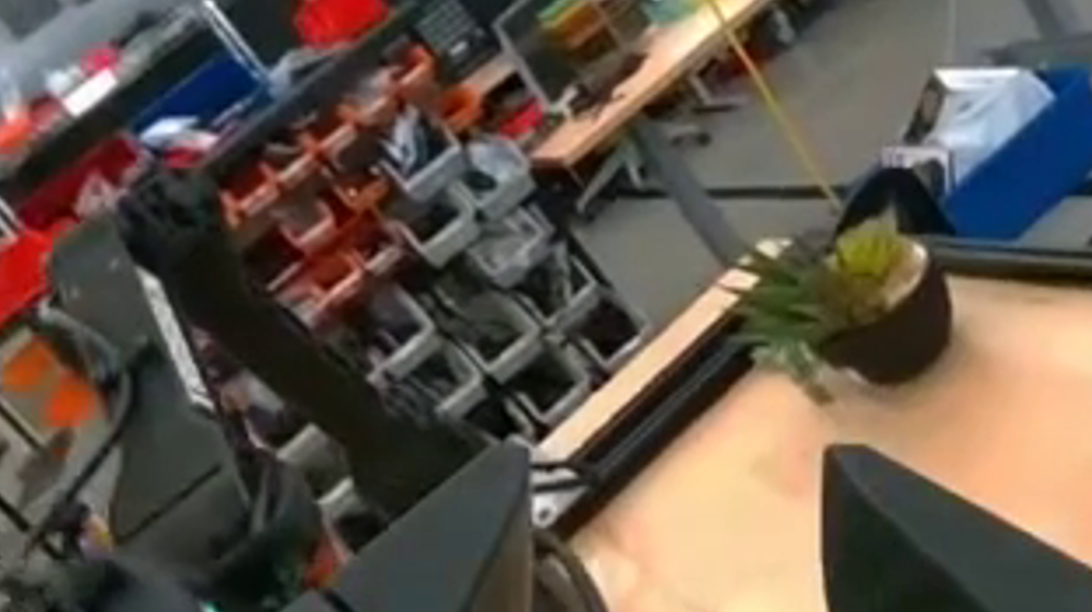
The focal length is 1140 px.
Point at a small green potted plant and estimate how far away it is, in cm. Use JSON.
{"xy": [841, 306], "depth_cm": 69.5}
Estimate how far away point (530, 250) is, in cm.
244.1
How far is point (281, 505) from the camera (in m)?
0.431
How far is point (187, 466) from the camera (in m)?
0.448
